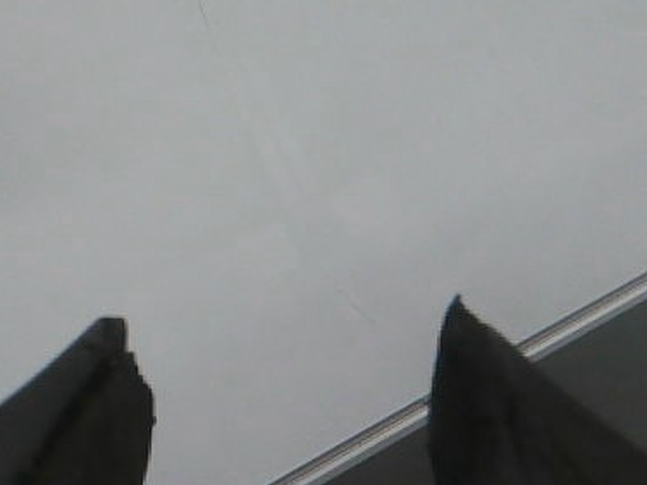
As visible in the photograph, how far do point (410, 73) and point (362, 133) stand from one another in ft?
0.115

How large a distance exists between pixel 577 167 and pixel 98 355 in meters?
0.378

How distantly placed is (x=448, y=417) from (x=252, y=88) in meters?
0.253

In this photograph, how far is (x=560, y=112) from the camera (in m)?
0.425

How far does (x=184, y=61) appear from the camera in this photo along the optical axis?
0.335 m

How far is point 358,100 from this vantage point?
376mm

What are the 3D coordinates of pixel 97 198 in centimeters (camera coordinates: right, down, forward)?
(-9.3, -1.8, 34.3)

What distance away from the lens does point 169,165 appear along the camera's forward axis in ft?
1.152

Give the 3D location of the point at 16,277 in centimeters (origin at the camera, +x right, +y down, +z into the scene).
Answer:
(-12.5, 1.4, 34.3)

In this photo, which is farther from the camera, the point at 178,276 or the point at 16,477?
the point at 178,276

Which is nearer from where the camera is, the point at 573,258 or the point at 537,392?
the point at 537,392

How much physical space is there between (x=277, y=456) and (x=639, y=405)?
2.988 feet

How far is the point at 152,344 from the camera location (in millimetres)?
383

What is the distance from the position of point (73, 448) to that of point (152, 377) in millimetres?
306

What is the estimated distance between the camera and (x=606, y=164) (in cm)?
45.3

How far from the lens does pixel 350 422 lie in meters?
0.452

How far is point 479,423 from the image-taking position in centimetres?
10.8

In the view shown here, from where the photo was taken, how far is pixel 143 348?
0.382 m

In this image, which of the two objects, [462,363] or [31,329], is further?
[31,329]

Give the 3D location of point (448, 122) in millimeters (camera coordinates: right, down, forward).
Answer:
(59, -57, 401)

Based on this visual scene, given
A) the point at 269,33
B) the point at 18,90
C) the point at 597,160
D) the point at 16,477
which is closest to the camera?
the point at 16,477

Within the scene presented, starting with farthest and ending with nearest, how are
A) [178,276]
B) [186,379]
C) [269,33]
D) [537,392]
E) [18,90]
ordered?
[186,379]
[178,276]
[269,33]
[18,90]
[537,392]

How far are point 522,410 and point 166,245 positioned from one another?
0.284m
